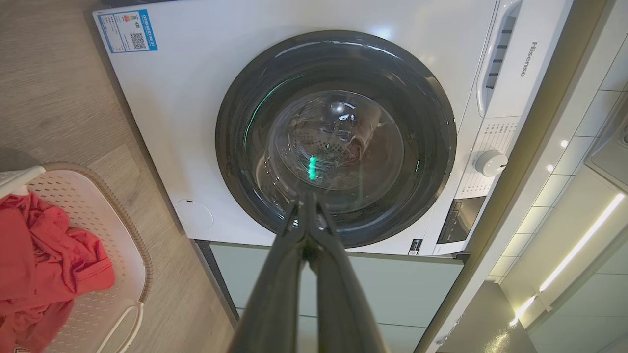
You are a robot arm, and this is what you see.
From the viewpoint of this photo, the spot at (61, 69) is 41.3 centimetres away.
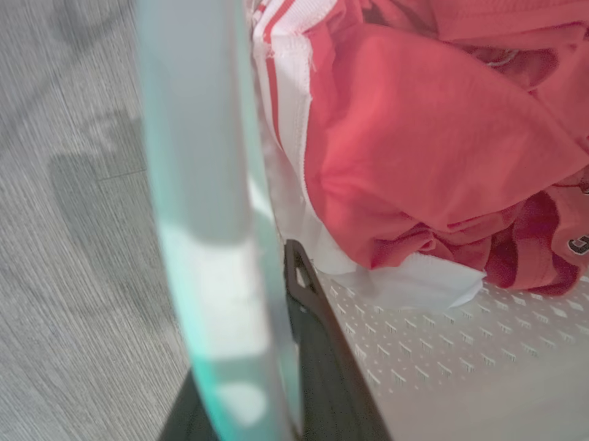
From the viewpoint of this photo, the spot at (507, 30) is 12.5 centimetres away.
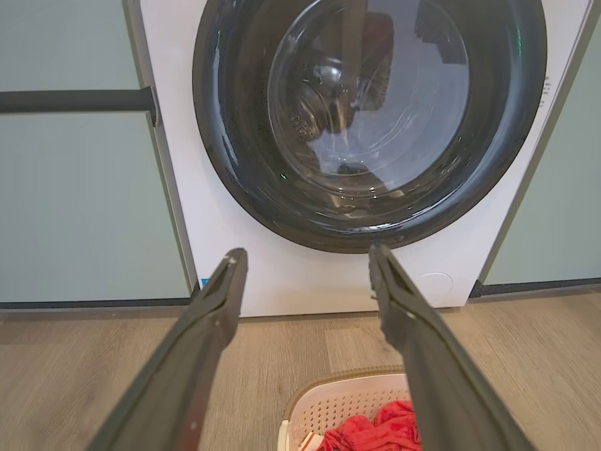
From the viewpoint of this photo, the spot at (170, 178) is 50.9 centimetres away.
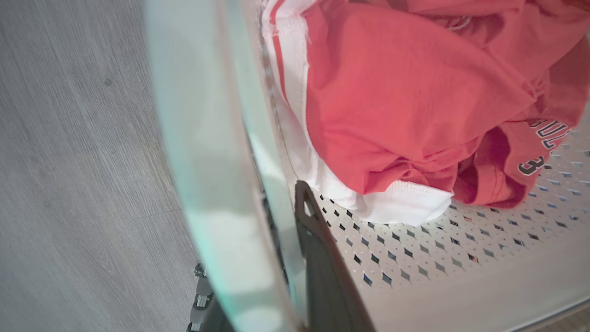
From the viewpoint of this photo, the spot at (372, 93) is 12.1 centimetres away.
